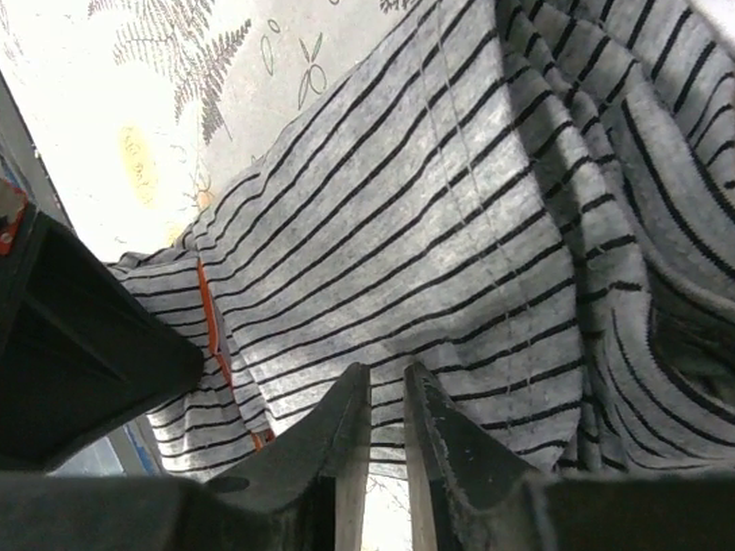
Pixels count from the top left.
Prompt: How far am I from the striped cloth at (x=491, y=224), measured at the fingertips?
1. 0.281 meters 2. 0.058 meters 3. 0.027 meters 4. 0.128 meters
Response: 2.

